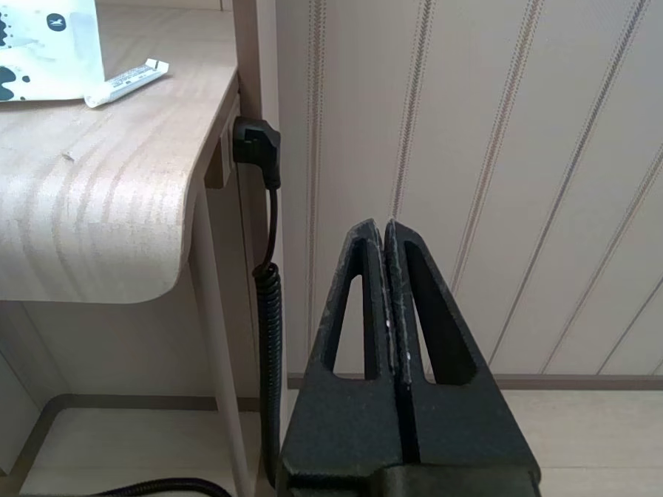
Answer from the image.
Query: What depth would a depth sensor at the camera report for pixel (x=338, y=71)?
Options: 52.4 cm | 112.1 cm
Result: 52.4 cm
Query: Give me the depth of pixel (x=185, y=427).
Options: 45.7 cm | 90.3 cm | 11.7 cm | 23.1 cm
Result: 90.3 cm
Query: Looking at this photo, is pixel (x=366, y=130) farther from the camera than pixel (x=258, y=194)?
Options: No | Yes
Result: Yes
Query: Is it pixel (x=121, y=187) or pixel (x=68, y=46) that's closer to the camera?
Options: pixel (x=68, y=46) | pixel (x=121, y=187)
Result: pixel (x=121, y=187)
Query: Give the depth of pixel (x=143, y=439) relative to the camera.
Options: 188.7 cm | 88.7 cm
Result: 88.7 cm
